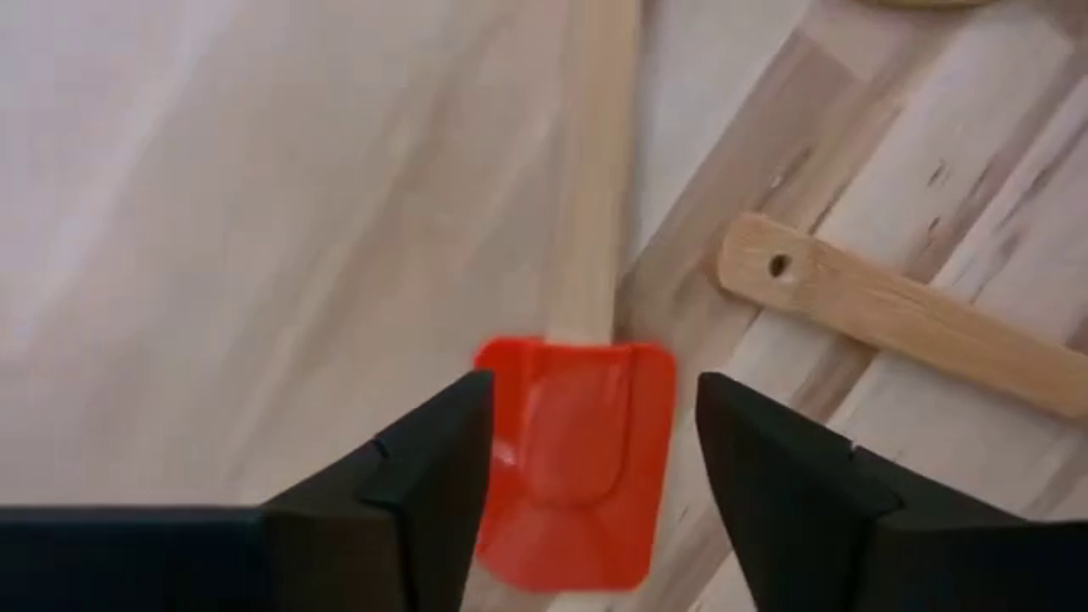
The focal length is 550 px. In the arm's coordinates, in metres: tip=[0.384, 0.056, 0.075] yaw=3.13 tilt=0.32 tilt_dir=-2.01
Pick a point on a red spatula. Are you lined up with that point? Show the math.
Red spatula: pixel (583, 390)
Where the gripper would land: (557, 365)
Offset right in the picture ≈ 0.008 m
Offset up in the picture ≈ -0.007 m
Picture right, in the arm's axes = (cos(yaw), sin(yaw)) = (cos(3.13), sin(3.13)) = (-1.000, 0.012)
Picture up, in the arm's axes = (-sin(yaw), cos(yaw)) = (-0.012, -1.000)
Move = offset right × picture right + offset up × picture up = 0.008 × (-1.000, 0.012) + (-0.007) × (-0.012, -1.000) = (-0.008, 0.007) m
Goal = tip + move = (0.384, 0.056) + (-0.008, 0.007) = (0.376, 0.063) m
Distance to move = √((-0.008)² + 0.007²) = 0.011 m
Lined up (within 0.02 m)? 0.011 < 0.02, so yes
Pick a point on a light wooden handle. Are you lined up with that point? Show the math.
Light wooden handle: pixel (784, 269)
Where the gripper would land: (557, 365)
Offset right in the picture ≈ 0.071 m
Offset up in the picture ≈ 0.029 m
Picture right, in the arm's axes = (cos(yaw), sin(yaw)) = (cos(3.13), sin(3.13)) = (-1.000, 0.012)
Picture up, in the arm's axes = (-sin(yaw), cos(yaw)) = (-0.012, -1.000)
Move = offset right × picture right + offset up × picture up = 0.071 × (-1.000, 0.012) + 0.029 × (-0.012, -1.000) = (-0.071, -0.028) m
Goal = tip + move = (0.384, 0.056) + (-0.071, -0.028) = (0.313, 0.028) m
Distance to move = √((-0.071)² + (-0.028)²) = 0.076 m
Lined up (within 0.02 m)? 0.076 ≥ 0.02, so no
